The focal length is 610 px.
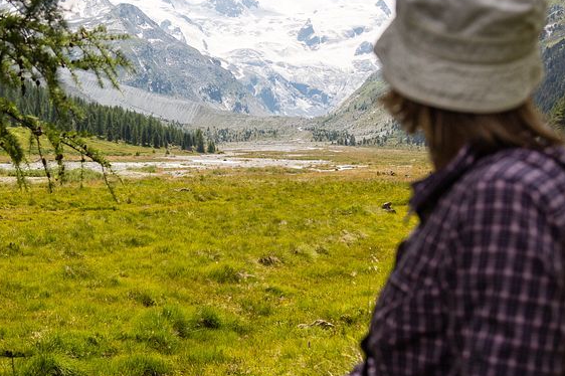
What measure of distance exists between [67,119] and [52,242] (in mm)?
13425

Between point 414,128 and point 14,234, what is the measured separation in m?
17.7

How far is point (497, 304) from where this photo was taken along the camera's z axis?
170 centimetres

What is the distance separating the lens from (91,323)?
1043cm

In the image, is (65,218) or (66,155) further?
(65,218)

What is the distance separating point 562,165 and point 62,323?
10.2m

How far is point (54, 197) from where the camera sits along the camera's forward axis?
1025 inches

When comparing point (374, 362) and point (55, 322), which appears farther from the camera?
point (55, 322)

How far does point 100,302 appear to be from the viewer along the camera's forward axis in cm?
1185

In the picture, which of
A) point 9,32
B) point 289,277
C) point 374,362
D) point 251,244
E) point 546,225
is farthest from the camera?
point 251,244

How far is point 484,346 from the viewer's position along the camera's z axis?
1.70 metres

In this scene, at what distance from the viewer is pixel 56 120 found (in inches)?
188

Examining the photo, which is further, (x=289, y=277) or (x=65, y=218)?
(x=65, y=218)

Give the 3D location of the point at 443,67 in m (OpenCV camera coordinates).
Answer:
(0.47, -0.35, 1.94)

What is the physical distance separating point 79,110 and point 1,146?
692 millimetres

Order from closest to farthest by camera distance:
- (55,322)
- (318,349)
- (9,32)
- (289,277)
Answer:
(9,32) < (318,349) < (55,322) < (289,277)

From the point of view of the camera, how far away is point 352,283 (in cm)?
1395

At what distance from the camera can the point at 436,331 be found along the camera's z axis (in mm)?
1876

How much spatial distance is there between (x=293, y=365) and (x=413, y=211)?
576 cm

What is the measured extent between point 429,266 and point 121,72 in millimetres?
4288

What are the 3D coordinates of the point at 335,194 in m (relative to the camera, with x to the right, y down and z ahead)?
(2.76, 0.42, 33.70)

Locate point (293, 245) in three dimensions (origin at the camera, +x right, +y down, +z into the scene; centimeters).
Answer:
(27, 172, 1790)

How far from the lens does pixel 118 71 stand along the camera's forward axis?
517cm
